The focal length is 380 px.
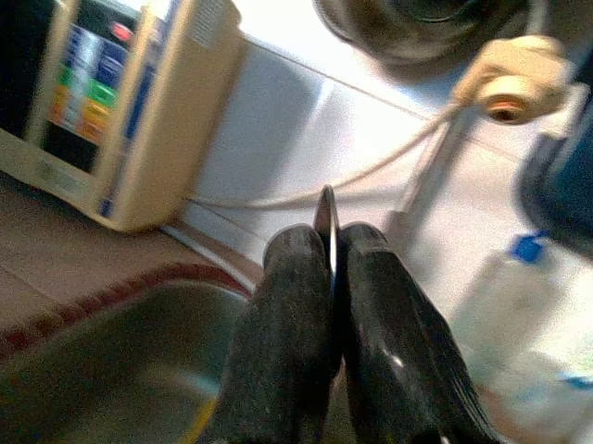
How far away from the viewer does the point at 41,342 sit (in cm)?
26.1

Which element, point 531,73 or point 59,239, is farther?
point 59,239

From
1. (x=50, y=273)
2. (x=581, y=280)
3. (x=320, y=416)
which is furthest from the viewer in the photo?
(x=581, y=280)

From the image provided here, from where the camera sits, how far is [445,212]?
467 mm

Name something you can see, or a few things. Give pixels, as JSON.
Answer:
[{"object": "thin metal utensil", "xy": [326, 204]}]

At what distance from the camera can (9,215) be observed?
1.209 ft

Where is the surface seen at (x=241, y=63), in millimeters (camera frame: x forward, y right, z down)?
(509, -74, -210)

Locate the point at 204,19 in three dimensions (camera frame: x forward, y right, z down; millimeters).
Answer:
(355, -87, -189)

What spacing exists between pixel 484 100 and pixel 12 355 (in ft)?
1.229

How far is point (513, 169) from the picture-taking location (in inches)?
17.57

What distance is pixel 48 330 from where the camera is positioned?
268 millimetres

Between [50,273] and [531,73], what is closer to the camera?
[531,73]

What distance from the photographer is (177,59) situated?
0.351m

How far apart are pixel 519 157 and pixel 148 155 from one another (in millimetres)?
422

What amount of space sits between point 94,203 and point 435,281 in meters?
0.411

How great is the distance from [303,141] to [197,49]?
0.599 ft

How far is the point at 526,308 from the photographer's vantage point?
408mm

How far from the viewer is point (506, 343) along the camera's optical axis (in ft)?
1.378
